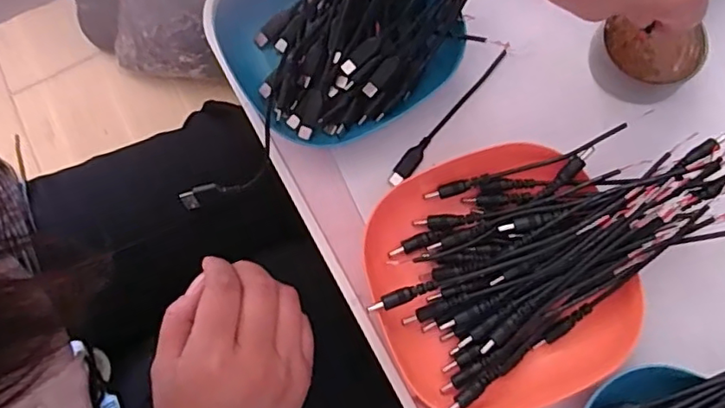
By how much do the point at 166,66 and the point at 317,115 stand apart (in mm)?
616

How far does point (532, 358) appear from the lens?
0.324 metres

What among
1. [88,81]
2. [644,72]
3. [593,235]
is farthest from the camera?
[88,81]

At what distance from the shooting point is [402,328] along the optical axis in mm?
332

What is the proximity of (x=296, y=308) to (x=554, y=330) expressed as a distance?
151 mm

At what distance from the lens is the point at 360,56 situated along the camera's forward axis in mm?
358

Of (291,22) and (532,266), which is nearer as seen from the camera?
(532,266)

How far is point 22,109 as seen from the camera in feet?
3.176

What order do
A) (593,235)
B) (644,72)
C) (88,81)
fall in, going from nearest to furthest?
(593,235), (644,72), (88,81)

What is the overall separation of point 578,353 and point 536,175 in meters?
0.102

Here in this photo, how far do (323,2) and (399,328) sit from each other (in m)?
0.208

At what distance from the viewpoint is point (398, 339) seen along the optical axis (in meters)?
0.331

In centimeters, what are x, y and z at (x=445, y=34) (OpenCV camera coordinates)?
(5.2, -10.5, 35.2)

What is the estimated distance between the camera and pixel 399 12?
0.357 metres

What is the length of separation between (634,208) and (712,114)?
114 mm

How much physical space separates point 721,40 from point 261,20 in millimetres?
303

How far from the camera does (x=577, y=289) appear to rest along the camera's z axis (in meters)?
0.312

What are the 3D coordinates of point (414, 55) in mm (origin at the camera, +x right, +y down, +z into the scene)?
(33, -92, 354)

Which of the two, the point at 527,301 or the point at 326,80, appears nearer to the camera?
the point at 527,301

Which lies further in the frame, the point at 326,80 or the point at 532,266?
the point at 326,80

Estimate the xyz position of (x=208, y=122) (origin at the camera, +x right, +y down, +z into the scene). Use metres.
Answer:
(-0.117, -0.063, 0.448)

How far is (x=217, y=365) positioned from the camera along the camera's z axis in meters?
0.316

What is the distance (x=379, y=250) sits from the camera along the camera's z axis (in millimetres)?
335
